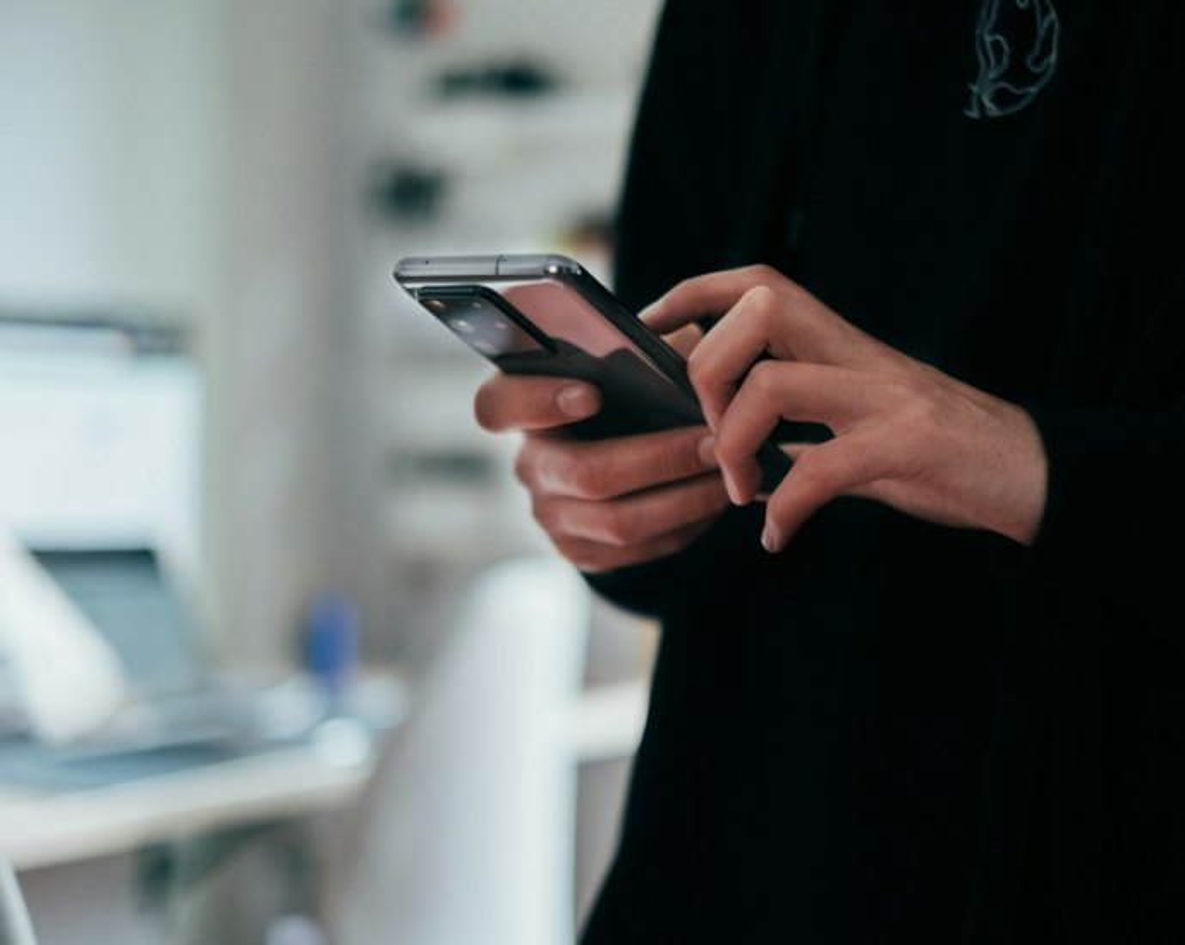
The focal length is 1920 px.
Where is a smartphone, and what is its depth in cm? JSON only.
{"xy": [567, 341], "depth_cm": 65.4}
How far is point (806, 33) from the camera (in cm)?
74.0
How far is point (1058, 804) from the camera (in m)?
0.605
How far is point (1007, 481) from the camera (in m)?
0.584
